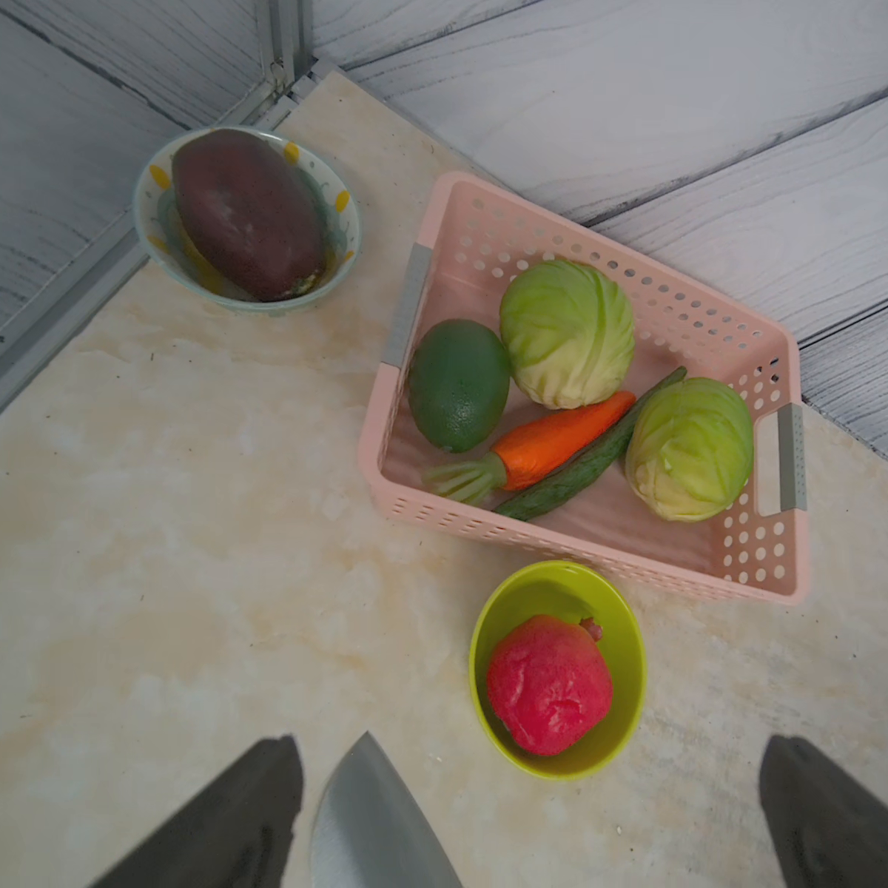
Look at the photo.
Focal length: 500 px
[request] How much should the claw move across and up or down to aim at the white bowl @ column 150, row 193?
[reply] You'd go 0.204 meters left and 0.089 meters up.
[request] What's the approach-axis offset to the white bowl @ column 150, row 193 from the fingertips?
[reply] About 0.251 meters along the axis.
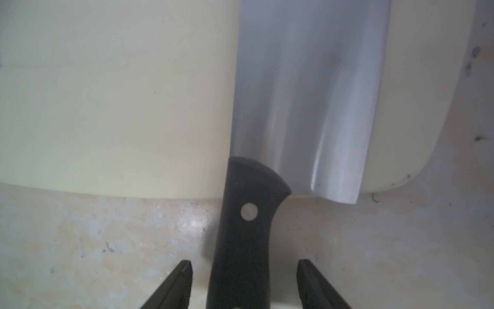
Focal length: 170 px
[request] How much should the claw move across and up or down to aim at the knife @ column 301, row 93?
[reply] You'd go 0.027 meters right and 0.077 meters up.
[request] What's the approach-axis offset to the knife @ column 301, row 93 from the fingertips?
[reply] About 0.027 meters along the axis.
